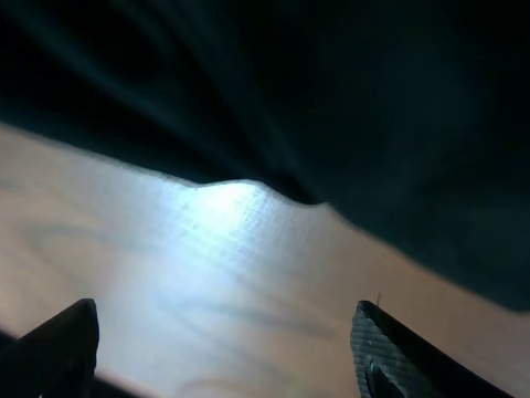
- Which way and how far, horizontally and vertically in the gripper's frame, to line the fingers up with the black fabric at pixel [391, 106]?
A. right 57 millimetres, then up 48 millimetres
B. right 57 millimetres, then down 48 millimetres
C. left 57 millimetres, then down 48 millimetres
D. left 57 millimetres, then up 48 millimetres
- A. right 57 millimetres, then up 48 millimetres
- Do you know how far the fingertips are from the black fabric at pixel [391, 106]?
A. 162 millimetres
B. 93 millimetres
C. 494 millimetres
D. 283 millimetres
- B. 93 millimetres
